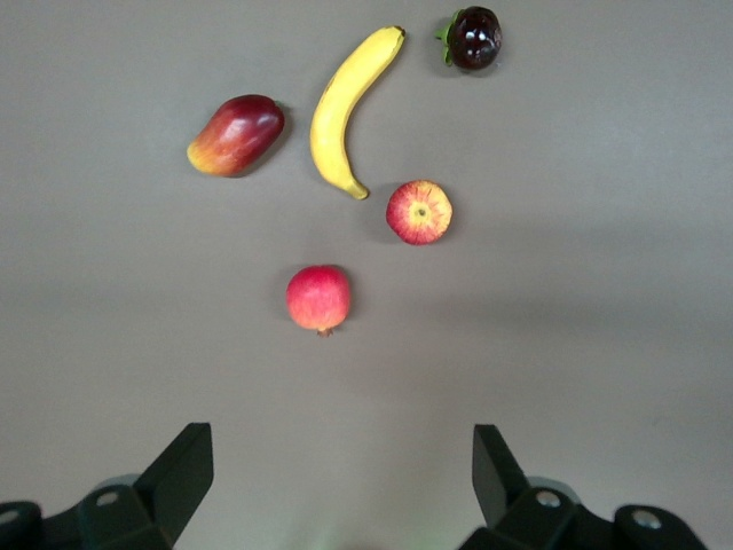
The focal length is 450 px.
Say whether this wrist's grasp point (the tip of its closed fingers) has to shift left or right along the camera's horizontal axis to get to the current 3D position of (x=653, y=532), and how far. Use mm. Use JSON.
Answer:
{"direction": "right", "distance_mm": 69}

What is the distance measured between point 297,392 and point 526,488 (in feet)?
1.743

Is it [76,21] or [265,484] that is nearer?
[76,21]

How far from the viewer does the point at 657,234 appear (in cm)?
53.7

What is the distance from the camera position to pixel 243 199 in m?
0.559

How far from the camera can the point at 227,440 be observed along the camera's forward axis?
25.22 inches

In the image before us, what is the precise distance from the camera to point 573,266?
0.552 m

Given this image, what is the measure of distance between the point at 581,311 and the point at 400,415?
0.276m

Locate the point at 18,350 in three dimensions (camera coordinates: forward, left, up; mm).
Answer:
(625, 499, -100)

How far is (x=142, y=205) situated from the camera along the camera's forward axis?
1.862ft

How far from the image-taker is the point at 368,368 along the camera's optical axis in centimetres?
60.1

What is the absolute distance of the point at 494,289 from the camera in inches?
22.26

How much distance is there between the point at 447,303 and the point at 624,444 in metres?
0.318

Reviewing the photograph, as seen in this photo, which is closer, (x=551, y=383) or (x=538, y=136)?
(x=538, y=136)

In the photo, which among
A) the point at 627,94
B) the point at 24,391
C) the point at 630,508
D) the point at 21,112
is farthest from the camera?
the point at 24,391

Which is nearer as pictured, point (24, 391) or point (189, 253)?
point (189, 253)

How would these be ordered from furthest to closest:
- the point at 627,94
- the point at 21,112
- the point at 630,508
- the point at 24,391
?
the point at 24,391, the point at 21,112, the point at 627,94, the point at 630,508

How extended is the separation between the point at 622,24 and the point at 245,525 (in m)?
0.830

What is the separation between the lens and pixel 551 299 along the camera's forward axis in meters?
0.563

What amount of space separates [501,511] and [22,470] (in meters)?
0.825

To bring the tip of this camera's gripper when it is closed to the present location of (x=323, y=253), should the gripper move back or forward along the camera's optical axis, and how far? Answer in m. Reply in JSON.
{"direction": "forward", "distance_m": 0.405}

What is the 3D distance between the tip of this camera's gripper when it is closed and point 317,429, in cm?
49.1

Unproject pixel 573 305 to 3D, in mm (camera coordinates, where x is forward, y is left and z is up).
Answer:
(563, -259, -32)

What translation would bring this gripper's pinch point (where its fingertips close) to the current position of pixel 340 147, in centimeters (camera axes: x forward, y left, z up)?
(34.6, 2.4, 21.5)

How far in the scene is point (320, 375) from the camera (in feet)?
1.994

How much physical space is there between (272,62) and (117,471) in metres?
0.624

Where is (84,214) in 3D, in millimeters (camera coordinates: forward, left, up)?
(575, 373, 85)
